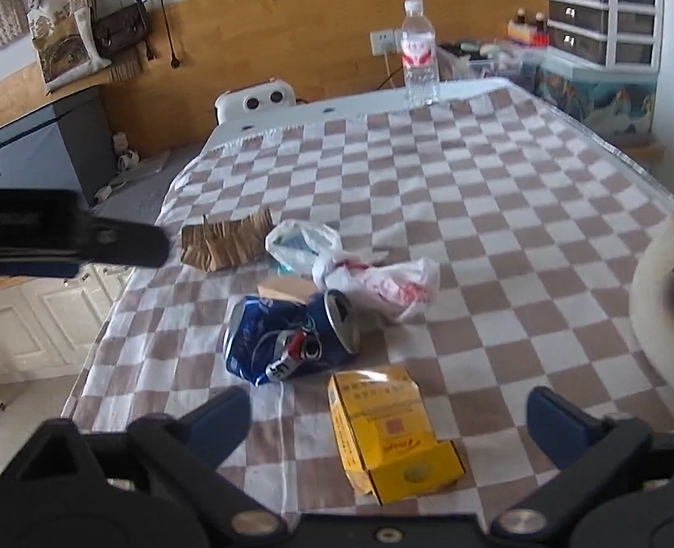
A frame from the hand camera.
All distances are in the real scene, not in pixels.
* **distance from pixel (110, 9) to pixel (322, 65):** 81.2 centimetres.
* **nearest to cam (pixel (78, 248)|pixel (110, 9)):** Pixel (78, 248).
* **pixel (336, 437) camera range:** 28.9 centimetres.
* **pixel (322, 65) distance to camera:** 148.3 centimetres.
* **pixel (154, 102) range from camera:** 149.6 centimetres.
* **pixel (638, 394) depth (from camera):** 26.9 centimetres.
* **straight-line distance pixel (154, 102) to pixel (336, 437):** 156.6 centimetres.
